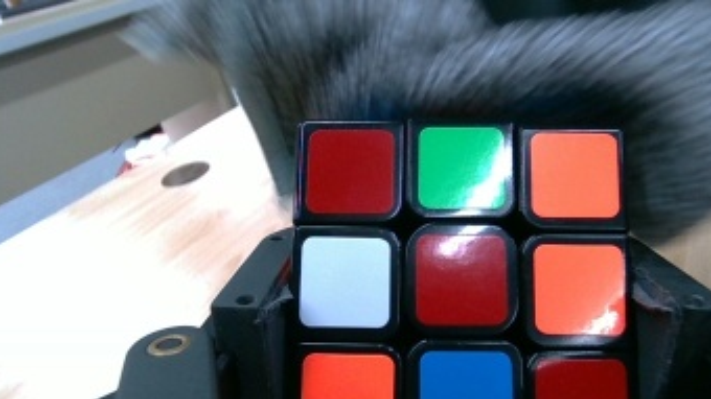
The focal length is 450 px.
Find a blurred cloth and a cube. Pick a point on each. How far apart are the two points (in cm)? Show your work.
Blurred cloth: pixel (542, 72), depth ≈ 9.3 cm
Cube: pixel (463, 291), depth ≈ 8.1 cm
Offset in the image plane ≈ 4.8 cm
Depth offset = 9.3 − 8.1 = 1.2 cm
Distance = √(offset in the image plane² + depth offset²) = √(4.8² + 1.2²) = 4.9 cm
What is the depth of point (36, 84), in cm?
129.0
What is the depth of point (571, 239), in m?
0.08
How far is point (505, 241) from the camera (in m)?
0.08
